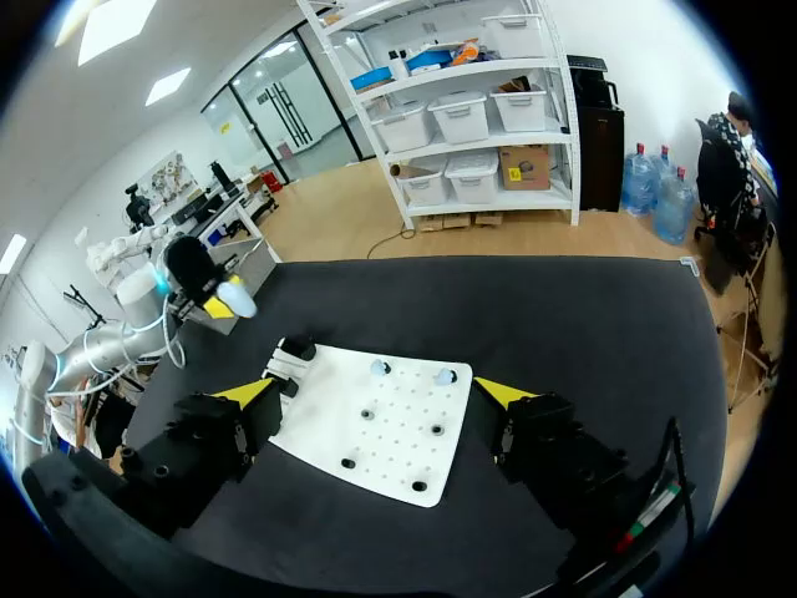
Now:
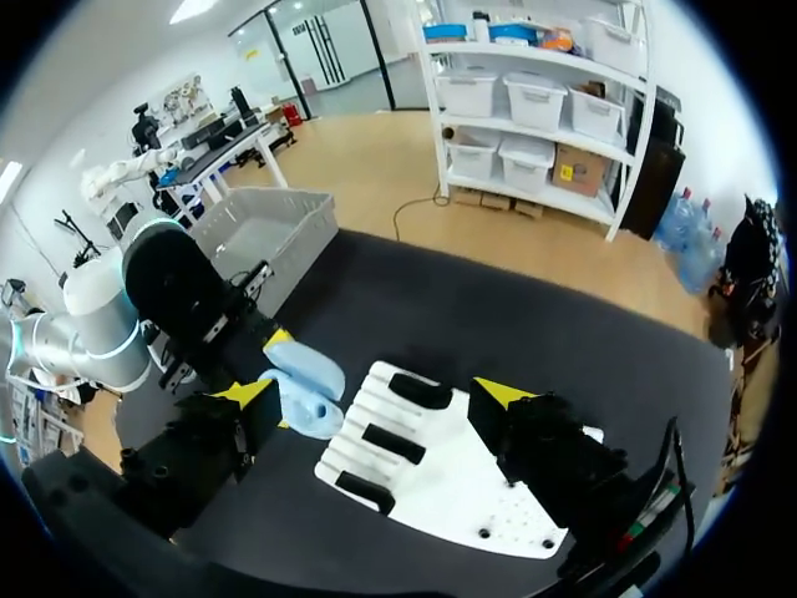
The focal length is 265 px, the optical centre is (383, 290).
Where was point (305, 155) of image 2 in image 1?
[287, 217]
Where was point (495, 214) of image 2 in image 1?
[459, 233]
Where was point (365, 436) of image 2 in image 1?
hidden
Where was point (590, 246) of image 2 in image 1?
[559, 235]
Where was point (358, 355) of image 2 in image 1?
[276, 339]
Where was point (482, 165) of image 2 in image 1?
[435, 190]
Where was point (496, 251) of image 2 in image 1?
hidden
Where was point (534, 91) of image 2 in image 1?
[455, 108]
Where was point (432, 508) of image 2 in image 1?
[310, 440]
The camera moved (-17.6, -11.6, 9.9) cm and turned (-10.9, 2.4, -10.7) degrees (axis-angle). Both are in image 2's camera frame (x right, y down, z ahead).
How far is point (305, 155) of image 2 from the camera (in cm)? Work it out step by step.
Same point in image 1: (287, 217)
Lens distortion: too large to triangulate
Estimated depth: about 266.9 cm
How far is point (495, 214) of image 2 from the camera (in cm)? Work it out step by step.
Same point in image 1: (459, 233)
Lens distortion: too large to triangulate
Estimated depth: about 147.5 cm
